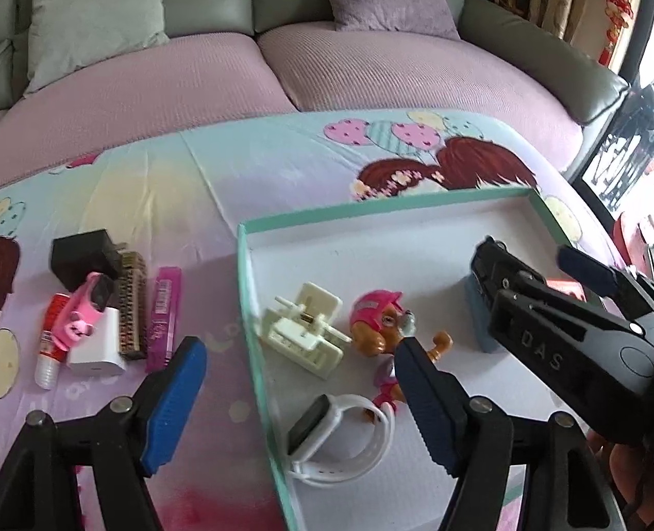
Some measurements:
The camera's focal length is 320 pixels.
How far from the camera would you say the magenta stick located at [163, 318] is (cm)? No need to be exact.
Estimated at 20cm.
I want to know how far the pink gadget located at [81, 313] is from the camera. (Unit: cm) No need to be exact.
Around 15cm.
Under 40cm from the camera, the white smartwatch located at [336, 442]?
Yes.
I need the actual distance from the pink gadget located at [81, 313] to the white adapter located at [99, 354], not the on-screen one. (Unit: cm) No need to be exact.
Around 3cm, point to point.
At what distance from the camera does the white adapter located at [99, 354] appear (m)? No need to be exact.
The depth is 0.16m.
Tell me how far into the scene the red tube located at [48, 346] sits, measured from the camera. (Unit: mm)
About 161mm.
